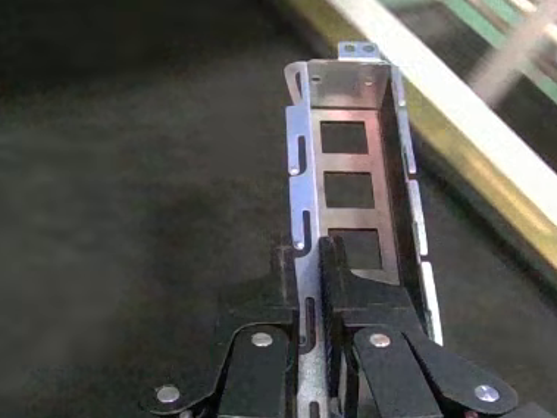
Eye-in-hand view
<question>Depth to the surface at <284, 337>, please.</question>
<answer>The z-distance from the camera to the surface at <284, 337> is 5.0 inches.</answer>
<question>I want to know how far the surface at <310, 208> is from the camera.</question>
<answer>Judging by eye, the surface at <310, 208> is 7.0 inches from the camera.</answer>
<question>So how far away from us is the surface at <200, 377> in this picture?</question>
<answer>The camera is separated from the surface at <200, 377> by 4.4 inches.</answer>
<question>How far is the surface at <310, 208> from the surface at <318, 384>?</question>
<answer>The direct distance between the surface at <310, 208> and the surface at <318, 384> works out to 2.0 inches.</answer>
